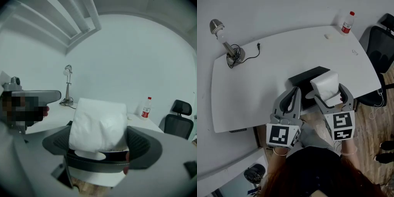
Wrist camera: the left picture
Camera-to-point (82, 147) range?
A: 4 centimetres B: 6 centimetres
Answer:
B
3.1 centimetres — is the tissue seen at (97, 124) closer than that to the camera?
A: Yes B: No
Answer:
B
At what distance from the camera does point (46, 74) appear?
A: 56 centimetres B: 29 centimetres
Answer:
A
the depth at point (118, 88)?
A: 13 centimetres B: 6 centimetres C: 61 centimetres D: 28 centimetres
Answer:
C
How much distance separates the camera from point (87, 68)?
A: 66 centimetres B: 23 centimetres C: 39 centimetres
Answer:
A
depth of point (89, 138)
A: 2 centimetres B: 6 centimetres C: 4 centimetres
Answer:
B
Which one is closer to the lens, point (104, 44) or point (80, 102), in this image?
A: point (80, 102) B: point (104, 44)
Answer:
A
